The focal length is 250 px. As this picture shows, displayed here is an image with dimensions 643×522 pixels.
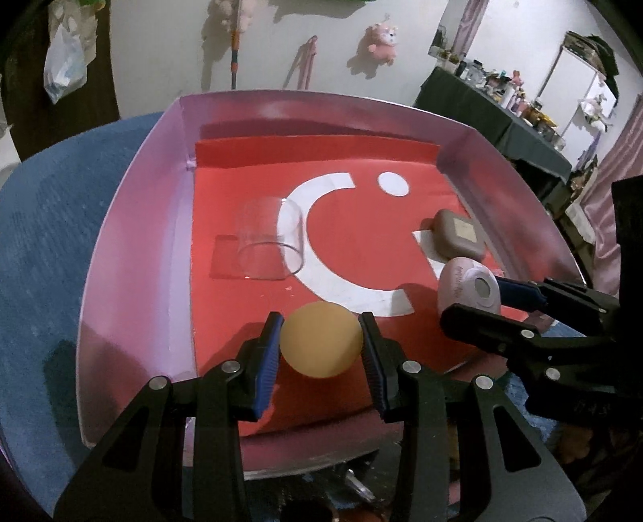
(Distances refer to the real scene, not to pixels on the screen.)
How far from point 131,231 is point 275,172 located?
0.14 m

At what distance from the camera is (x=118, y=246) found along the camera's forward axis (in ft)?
0.26

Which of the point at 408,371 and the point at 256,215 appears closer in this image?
the point at 408,371

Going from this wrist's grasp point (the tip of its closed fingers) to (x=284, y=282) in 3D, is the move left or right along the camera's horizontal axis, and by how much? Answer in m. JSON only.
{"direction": "left", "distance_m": 0.021}

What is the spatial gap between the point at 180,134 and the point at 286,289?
0.494 ft

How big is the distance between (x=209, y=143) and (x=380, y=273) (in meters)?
0.17

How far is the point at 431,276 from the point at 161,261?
0.18 metres

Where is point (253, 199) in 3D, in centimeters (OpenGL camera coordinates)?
(-5.0, 4.4, -18.2)

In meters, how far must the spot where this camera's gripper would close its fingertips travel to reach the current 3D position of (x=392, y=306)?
0.05

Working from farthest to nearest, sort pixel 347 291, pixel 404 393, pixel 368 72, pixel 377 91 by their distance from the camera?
pixel 377 91, pixel 368 72, pixel 347 291, pixel 404 393

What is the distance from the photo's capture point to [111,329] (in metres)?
0.07

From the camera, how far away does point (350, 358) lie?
10.2cm

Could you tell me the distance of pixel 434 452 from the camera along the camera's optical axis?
4.1 centimetres

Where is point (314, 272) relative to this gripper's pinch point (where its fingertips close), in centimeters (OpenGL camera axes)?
(-0.2, 2.5, -2.8)

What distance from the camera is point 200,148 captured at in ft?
0.57

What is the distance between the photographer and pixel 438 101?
113.8 centimetres

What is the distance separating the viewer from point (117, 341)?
68 mm

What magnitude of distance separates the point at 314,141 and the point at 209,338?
0.580 feet

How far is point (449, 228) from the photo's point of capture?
0.18 metres

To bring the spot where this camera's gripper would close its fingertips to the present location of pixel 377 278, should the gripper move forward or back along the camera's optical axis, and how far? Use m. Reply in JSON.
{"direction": "forward", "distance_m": 0.035}

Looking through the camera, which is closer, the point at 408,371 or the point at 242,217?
the point at 408,371

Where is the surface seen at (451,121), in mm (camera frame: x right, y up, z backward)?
(147, 151, -217)

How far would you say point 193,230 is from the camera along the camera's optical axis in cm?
15.7

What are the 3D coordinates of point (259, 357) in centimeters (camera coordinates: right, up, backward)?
(-2.1, -3.6, -8.3)

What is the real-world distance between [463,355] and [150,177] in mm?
229

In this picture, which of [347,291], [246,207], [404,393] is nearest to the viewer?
[404,393]

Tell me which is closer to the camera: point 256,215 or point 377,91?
point 256,215
